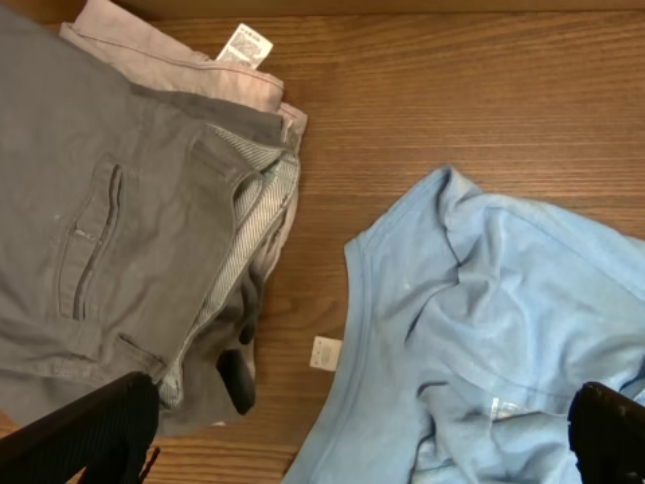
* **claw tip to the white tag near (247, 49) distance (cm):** 38.1
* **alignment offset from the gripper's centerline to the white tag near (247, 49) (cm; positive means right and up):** -10.8, 5.7
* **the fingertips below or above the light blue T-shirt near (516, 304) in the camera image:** below
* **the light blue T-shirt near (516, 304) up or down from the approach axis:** down
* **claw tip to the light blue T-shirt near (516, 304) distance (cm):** 28.7
